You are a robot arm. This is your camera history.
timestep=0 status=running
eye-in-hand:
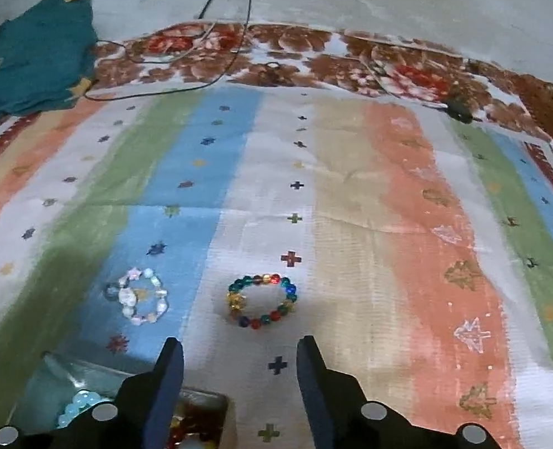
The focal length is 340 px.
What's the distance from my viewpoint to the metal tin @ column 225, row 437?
16.6 centimetres

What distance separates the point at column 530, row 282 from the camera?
33.6 centimetres

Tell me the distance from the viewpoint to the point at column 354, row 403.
8.1 centimetres

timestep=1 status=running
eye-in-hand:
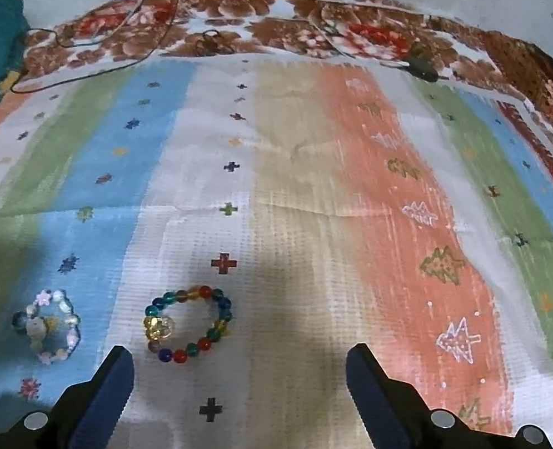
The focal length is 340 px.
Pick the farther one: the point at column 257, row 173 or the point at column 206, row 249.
the point at column 257, row 173

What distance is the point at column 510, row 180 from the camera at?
39.9 centimetres

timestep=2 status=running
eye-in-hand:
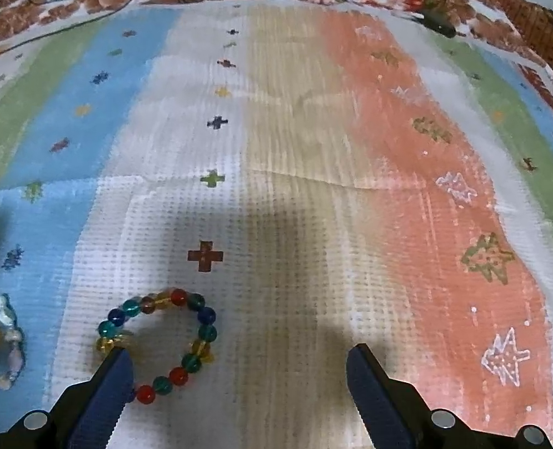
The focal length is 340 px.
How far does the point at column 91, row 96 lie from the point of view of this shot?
29.3 centimetres

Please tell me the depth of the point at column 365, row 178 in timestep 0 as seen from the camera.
45.0 centimetres

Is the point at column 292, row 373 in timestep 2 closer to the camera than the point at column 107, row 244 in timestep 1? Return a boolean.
true

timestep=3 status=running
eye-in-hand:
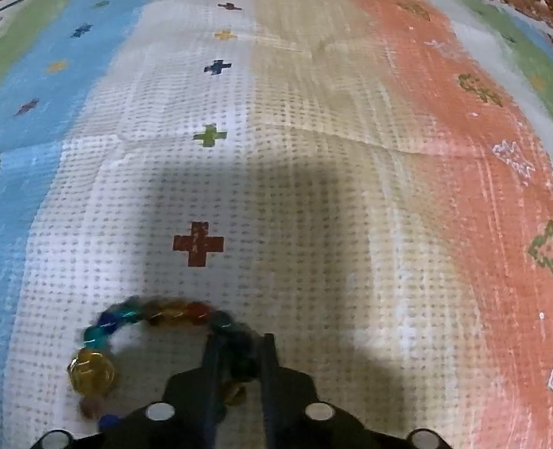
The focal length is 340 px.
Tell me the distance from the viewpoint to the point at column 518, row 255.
14.2 centimetres

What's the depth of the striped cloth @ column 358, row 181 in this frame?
15.1 centimetres

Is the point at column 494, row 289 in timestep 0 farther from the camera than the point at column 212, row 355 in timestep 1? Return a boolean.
true

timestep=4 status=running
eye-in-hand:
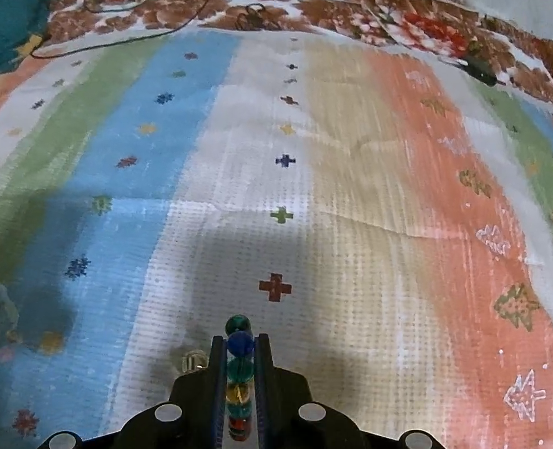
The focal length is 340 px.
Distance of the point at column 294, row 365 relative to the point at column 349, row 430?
11.8 centimetres

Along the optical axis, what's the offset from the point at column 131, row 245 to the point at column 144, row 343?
-4.4 centimetres

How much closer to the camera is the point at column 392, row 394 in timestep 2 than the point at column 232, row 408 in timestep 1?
10.7 centimetres

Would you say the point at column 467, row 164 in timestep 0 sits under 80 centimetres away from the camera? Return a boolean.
true

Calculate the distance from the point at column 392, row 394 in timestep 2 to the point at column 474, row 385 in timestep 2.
12.1 centimetres

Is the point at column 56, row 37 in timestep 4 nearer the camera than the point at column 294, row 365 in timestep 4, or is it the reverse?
the point at column 294, row 365 in timestep 4

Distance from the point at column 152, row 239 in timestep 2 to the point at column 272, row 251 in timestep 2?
7.2 centimetres

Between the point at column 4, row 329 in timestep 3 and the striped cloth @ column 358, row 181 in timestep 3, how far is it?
17.3 centimetres

